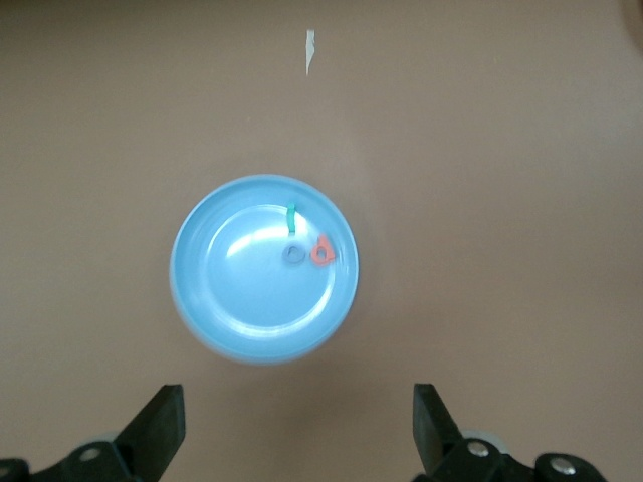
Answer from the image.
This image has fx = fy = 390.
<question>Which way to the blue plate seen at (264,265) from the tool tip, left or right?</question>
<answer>left</answer>
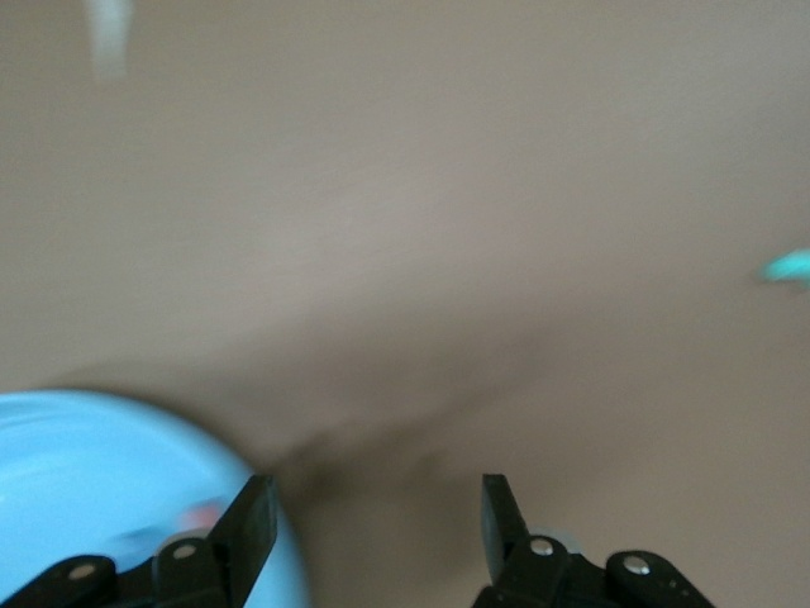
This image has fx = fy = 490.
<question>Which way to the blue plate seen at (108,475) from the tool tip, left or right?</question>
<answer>left</answer>
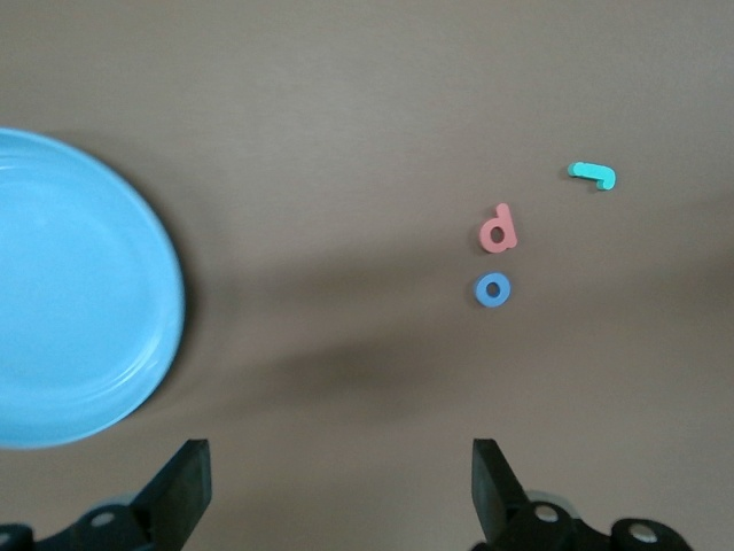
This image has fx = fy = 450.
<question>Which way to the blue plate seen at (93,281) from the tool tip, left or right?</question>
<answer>left</answer>
